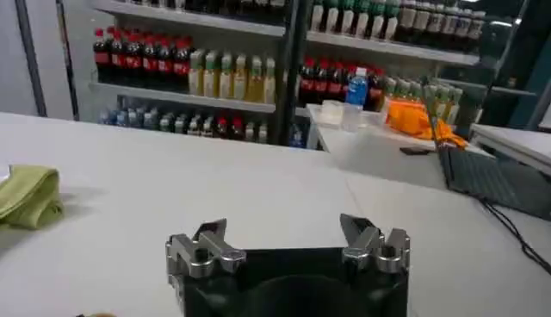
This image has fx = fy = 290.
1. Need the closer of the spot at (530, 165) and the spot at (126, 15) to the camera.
spot at (530, 165)
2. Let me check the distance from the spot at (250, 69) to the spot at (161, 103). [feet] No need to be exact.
2
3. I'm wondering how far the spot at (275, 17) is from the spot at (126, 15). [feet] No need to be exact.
3
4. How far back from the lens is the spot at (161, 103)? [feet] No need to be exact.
5
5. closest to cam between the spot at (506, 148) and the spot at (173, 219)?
spot at (173, 219)
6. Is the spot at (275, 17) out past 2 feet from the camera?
Yes
